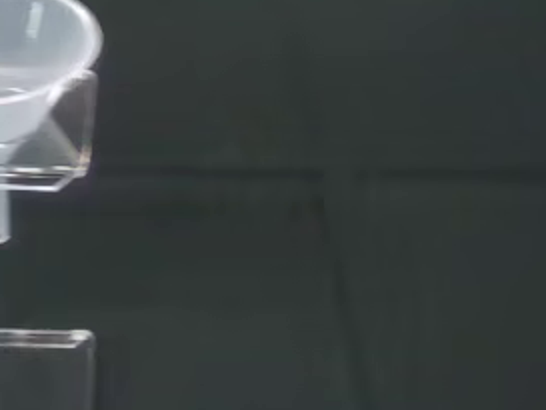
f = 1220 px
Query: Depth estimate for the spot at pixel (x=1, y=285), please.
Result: 691 millimeters.
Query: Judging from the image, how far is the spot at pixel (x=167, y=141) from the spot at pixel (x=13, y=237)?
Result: 137 millimeters.
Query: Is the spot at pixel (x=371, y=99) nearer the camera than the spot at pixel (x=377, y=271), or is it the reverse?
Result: The spot at pixel (x=377, y=271).
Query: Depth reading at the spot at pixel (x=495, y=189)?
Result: 807 millimeters.
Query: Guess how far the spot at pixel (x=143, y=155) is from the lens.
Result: 798 millimeters.
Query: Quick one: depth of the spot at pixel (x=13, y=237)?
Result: 723 millimeters.
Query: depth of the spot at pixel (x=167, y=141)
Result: 812 millimeters.
